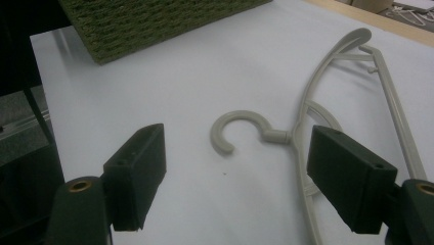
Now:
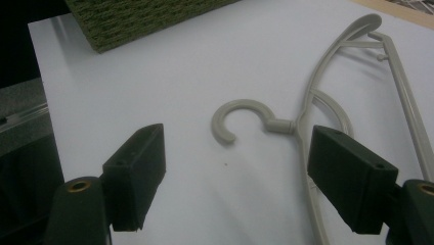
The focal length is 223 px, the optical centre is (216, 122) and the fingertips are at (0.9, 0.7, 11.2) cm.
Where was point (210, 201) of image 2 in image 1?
[209, 209]
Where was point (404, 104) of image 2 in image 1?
[393, 113]
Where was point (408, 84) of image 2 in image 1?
[397, 95]
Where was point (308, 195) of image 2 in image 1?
[304, 203]
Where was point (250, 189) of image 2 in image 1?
[248, 197]
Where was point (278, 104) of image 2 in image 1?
[274, 115]
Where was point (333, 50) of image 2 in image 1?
[326, 62]
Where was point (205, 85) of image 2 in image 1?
[203, 96]
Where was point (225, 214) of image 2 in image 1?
[224, 222]
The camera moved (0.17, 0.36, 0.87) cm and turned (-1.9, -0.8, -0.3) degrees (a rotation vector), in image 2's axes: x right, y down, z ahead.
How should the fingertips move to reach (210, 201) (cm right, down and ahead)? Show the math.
In image 1: (209, 209)
Lens distortion: small
With the camera's turn undone = (209, 209) rotated by (1.9, 0.8, 0.3) degrees = (212, 201)
Parallax in x = 212 − 210 = 2 px, too small to triangulate
Depth ≈ 18.6 cm
Right of the camera = (x − centre x) × depth / focal length = (210 − 216) × 18.6 / 223 = -0.5 cm
Down from the camera = (y − centre y) × depth / focal length = (201 − 122) × 18.6 / 223 = 6.6 cm
Offset = (right, down, depth) − fingertips = (-0.5, 6.6, 18.6) − (0.9, 0.7, 11.2) = (-1.4, 5.9, 7.4) cm
If I closed now, would that point be between the fingertips? no
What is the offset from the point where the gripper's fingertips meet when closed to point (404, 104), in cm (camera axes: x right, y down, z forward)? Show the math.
In image 1: (393, 113)
Lens distortion: small
With the camera's turn undone = (393, 113) rotated by (1.9, 0.8, 0.3) degrees = (399, 106)
Parallax in x = 399 − 404 = -5 px, too small to triangulate
Depth ≈ 22.4 cm
Right of the camera ≈ 19.1 cm
Down from the camera ≈ -1.8 cm
Offset = (right, down, depth) − fingertips = (19.1, -1.8, 22.4) − (0.9, 0.7, 11.2) = (18.2, -2.5, 11.2) cm
If I closed now, would that point be between the fingertips? no
